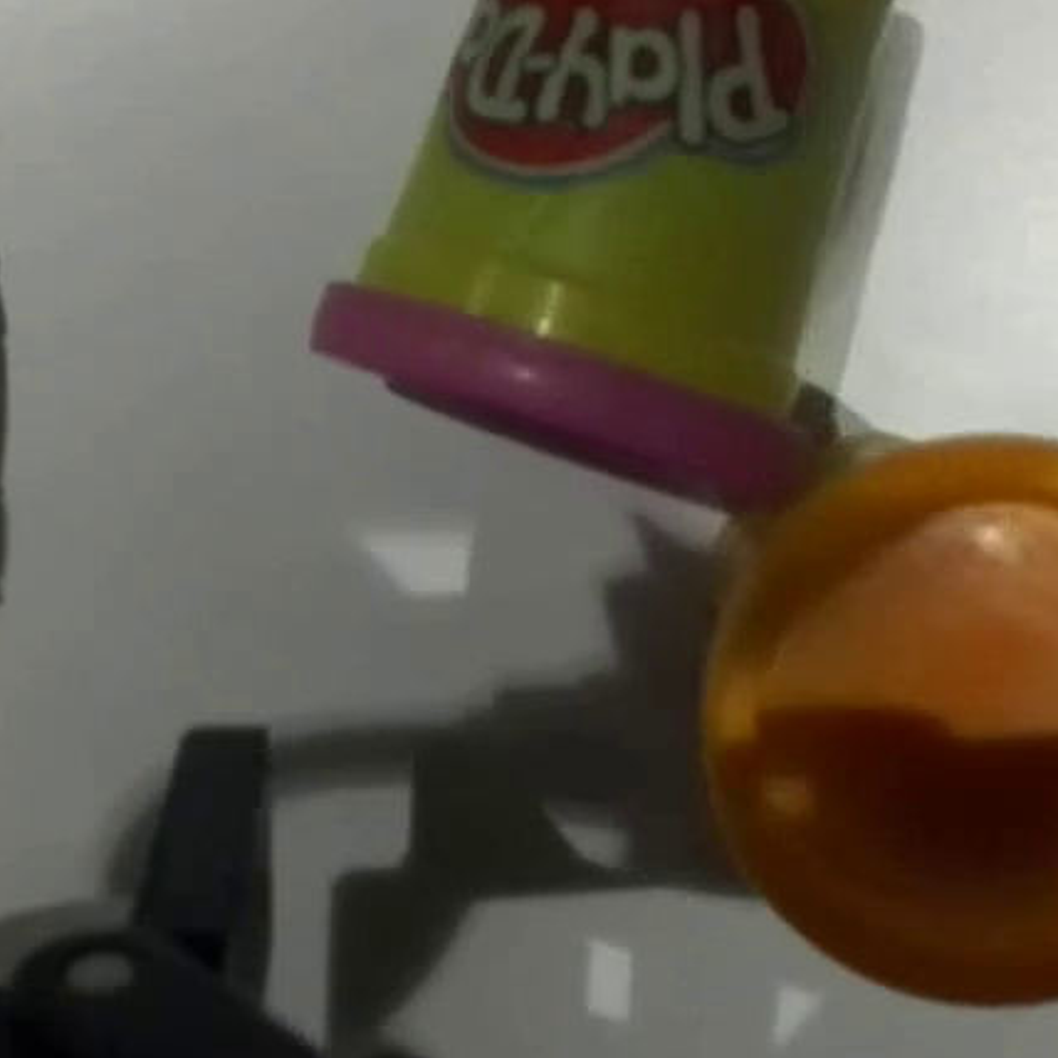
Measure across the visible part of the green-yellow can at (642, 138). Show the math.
Real size ≈ 3.8 cm
Opposite edges: (448, 70), (835, 207)
Apparent size = √((835 − 448)² + (207 − 70)²) = 411 px
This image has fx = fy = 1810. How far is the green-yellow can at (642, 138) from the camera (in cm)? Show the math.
Depth = focal length × real size ÷ apparent size = 1810 × 3.8 ÷ 411 = 16.7 cm
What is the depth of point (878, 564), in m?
0.162
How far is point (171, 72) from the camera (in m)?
0.207
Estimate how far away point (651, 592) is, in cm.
21.7
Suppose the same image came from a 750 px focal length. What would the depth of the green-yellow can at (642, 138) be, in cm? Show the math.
Depth = focal length × real size ÷ apparent size = 750 × 3.8 ÷ 411 = 6.9 cm
